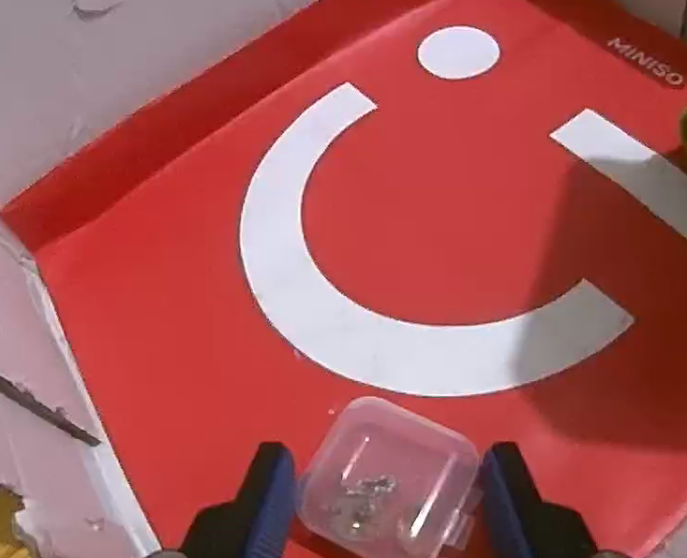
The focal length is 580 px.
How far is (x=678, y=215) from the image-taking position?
6.04 inches

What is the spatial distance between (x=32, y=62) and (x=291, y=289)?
0.112 metres

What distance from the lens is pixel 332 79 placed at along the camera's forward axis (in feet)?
0.703

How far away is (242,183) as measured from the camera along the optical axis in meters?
0.198

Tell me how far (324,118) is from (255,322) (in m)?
0.082

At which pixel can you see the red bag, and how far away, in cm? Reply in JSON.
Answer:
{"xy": [434, 245], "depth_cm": 16.9}

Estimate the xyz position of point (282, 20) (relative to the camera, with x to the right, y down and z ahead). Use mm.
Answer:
(-23, -94, 195)

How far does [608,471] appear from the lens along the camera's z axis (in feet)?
0.397

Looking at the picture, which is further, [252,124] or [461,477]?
[252,124]

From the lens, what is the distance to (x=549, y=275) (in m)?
0.154

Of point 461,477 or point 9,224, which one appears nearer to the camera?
point 461,477

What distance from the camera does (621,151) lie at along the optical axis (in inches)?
6.69

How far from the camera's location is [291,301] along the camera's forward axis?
0.170 meters

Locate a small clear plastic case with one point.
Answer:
[387, 484]

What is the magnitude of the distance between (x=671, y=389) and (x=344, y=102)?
0.148m

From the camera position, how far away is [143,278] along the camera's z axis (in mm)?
187

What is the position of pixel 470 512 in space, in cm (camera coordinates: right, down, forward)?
(2.8, 5.3, 12.2)

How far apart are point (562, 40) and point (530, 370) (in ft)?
0.453
